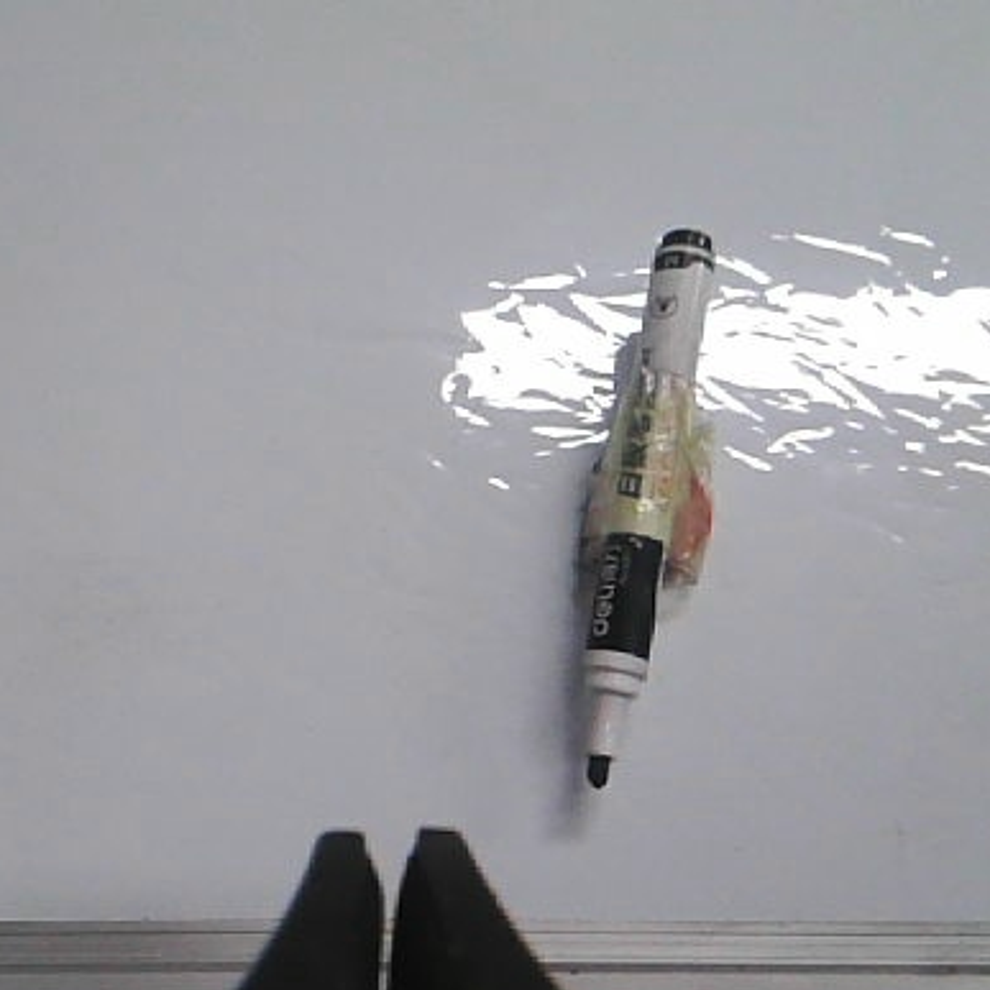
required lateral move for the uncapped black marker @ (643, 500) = right
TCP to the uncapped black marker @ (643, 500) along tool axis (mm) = 177
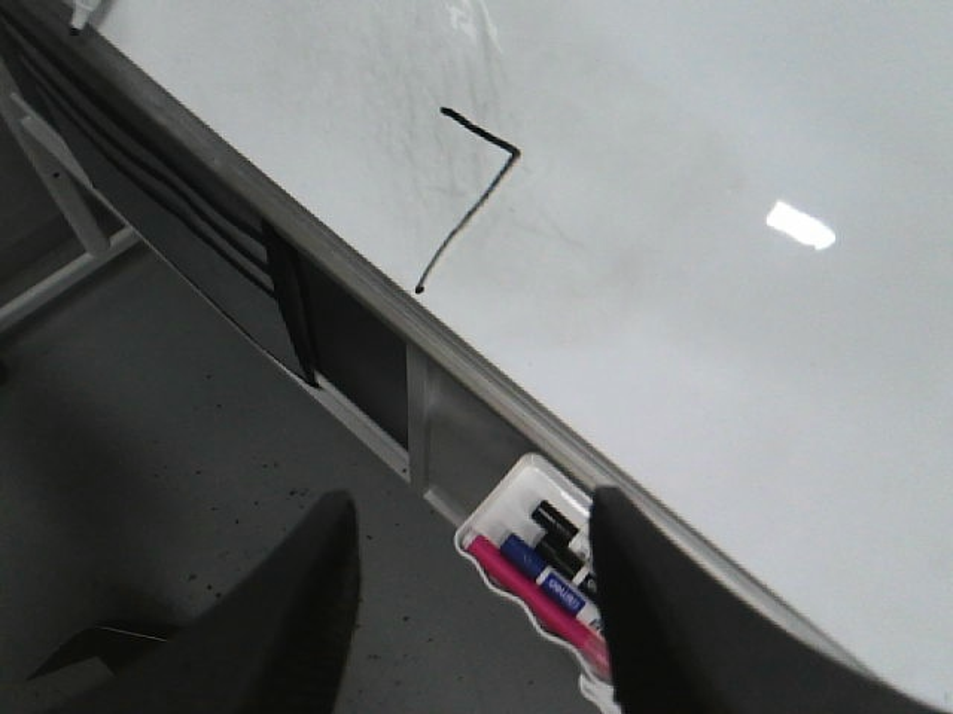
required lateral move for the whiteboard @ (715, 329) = right
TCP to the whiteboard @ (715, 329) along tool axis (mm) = 185
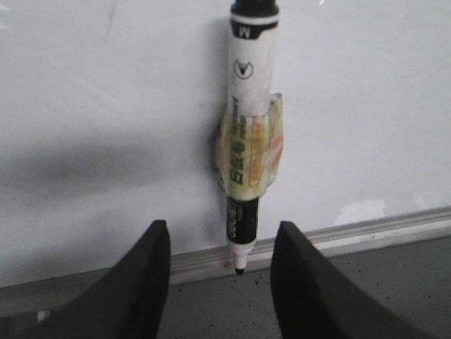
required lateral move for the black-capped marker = right
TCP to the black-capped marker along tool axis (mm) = 31
